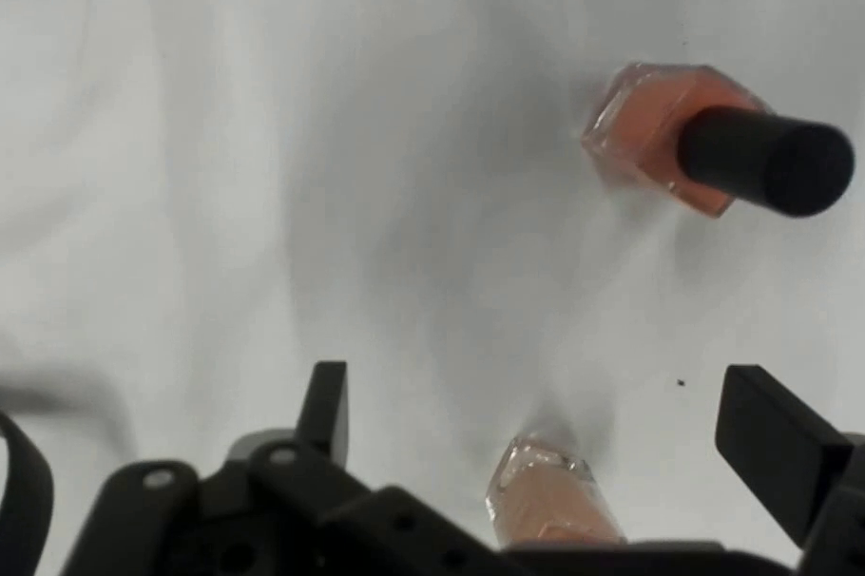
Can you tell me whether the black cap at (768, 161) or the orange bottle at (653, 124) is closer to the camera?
the black cap
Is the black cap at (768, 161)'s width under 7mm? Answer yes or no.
no
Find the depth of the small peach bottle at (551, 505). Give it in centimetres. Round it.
approx. 20cm
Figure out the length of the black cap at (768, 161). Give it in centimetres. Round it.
approx. 4cm
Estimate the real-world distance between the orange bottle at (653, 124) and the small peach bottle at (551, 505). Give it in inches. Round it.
approx. 4in
